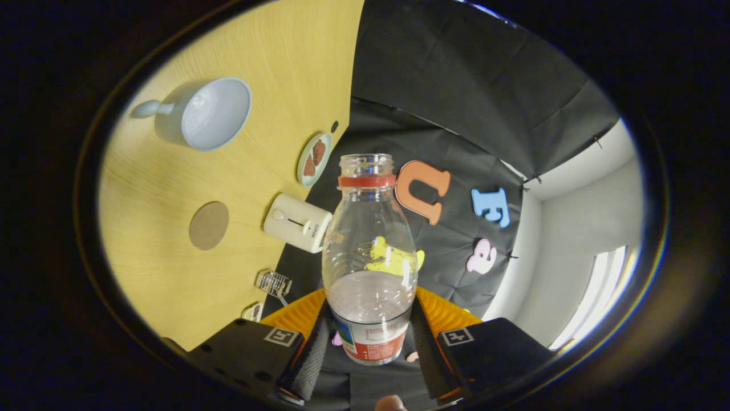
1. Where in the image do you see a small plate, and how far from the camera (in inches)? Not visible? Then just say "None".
(314,160), 21.2 inches
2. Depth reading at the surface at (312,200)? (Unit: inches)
30.9
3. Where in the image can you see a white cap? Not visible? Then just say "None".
None
